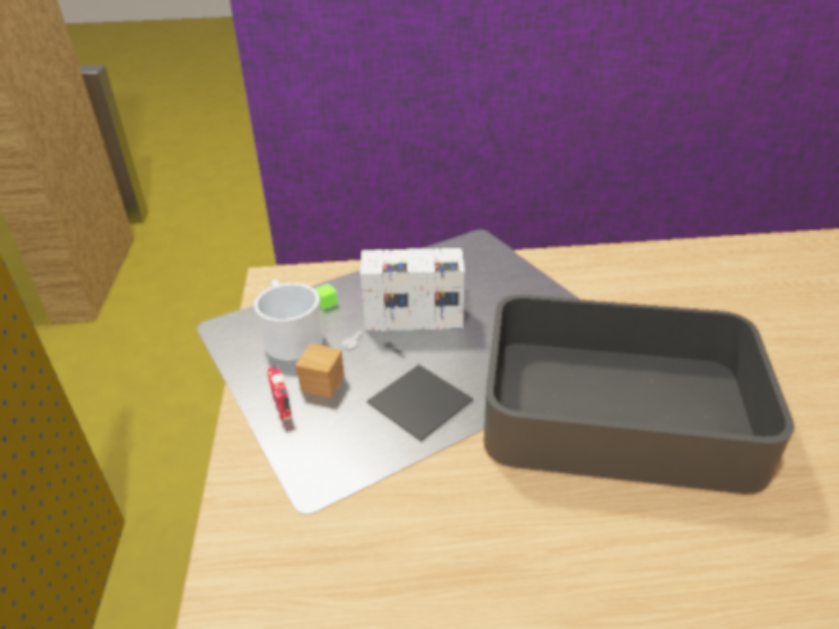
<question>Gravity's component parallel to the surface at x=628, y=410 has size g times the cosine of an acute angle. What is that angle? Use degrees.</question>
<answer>90</answer>
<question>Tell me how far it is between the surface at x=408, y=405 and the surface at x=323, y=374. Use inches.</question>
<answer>4.1</answer>
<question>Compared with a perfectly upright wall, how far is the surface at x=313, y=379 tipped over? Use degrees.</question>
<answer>0</answer>
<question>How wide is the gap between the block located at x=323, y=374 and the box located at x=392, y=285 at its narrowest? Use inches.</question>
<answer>3.4</answer>
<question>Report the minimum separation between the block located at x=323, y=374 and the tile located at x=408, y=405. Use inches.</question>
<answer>1.7</answer>
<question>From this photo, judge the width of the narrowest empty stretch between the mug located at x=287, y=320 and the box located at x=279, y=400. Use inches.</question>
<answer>2.0</answer>
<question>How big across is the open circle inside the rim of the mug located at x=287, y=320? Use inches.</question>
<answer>2.9</answer>
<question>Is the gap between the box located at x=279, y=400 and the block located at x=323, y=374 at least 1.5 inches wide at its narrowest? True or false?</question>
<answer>false</answer>
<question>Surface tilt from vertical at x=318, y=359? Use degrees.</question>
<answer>90</answer>
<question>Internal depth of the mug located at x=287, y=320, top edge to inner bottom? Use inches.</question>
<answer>2.4</answer>
